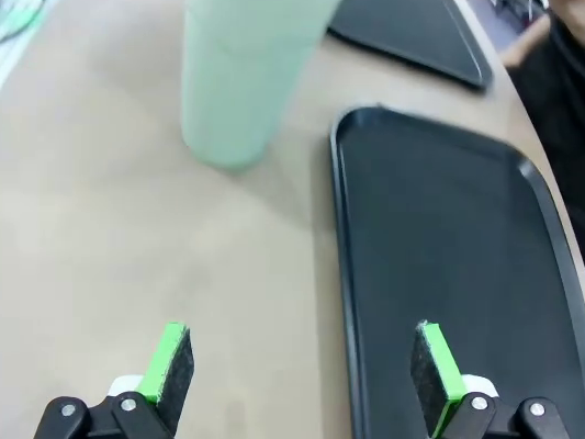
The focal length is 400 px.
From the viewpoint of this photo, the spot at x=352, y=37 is 40.0 cm away.
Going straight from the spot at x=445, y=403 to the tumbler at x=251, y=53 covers 17.7 cm.
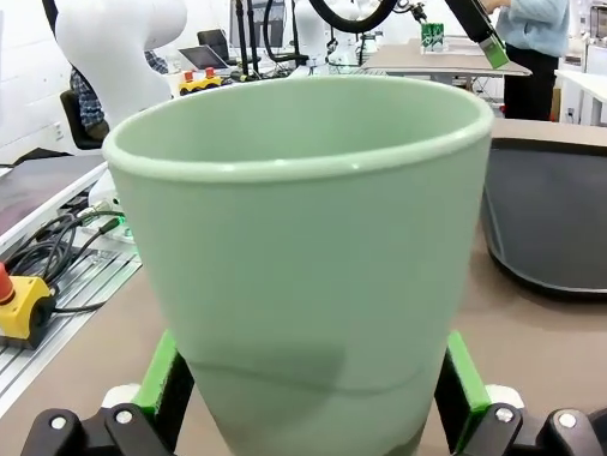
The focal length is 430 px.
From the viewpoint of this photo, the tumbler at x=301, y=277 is 6.7 cm away.
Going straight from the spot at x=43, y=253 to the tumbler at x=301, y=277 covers 68.8 cm.
